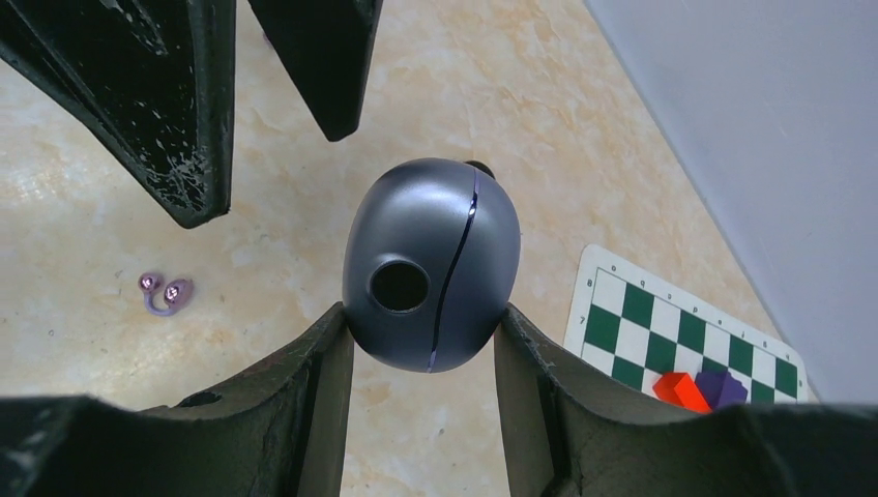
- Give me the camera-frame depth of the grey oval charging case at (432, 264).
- roughly 11.3 cm
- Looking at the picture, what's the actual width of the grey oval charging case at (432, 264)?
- roughly 4.6 cm
